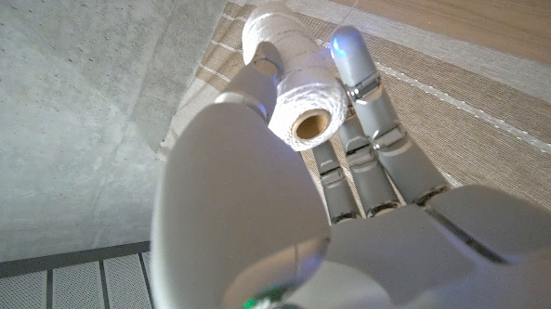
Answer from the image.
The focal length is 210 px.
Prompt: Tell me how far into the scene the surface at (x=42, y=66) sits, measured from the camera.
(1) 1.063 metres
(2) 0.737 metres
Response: 2

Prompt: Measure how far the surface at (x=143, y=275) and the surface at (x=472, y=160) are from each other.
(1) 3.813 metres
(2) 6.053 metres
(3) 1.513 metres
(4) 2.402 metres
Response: 3

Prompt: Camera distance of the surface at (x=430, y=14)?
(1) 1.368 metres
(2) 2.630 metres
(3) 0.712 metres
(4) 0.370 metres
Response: 4

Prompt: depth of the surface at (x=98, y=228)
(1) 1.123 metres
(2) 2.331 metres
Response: 1

